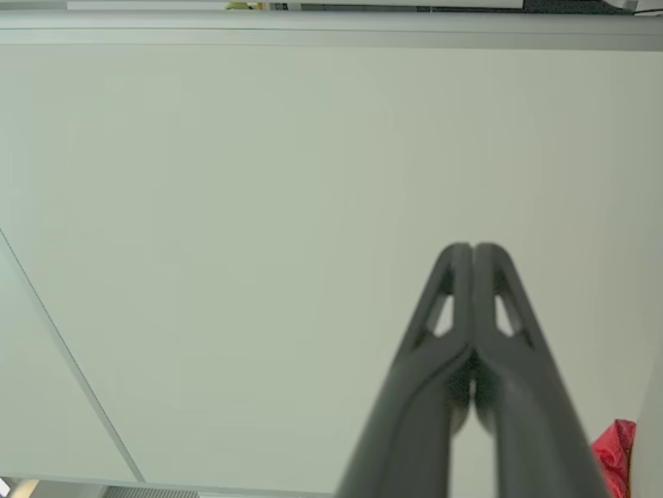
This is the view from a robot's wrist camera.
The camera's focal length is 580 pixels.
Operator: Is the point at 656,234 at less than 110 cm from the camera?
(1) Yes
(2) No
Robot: (1) Yes
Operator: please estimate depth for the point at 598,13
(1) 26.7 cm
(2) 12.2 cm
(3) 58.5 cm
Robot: (3) 58.5 cm
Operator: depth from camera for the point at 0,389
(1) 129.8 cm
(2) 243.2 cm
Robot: (1) 129.8 cm
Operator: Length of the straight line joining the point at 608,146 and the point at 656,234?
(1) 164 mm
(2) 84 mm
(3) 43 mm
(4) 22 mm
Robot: (1) 164 mm
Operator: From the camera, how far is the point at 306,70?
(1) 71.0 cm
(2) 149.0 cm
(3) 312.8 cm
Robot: (1) 71.0 cm
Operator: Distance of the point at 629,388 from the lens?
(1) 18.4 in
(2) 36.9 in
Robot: (2) 36.9 in
